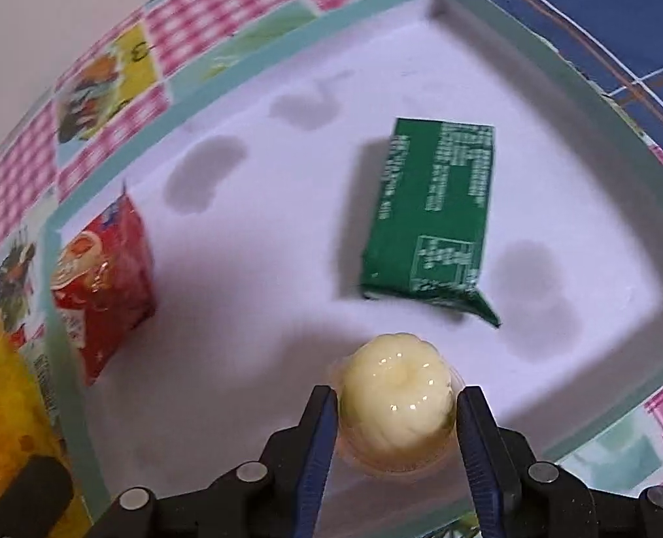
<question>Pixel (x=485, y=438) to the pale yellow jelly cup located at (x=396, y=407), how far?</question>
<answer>My estimate is 2.3 centimeters.</answer>
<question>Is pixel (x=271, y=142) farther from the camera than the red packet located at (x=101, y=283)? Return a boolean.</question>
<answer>true</answer>
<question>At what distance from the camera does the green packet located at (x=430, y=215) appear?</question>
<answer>Estimated at 13.6 centimeters.</answer>
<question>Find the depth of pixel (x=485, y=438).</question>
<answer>The camera is 8.2 centimeters from pixel (x=485, y=438).</answer>
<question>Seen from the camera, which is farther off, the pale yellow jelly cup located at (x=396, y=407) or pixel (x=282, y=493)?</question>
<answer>The pale yellow jelly cup located at (x=396, y=407) is further.</answer>
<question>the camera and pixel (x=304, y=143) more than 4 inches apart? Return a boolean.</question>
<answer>true</answer>
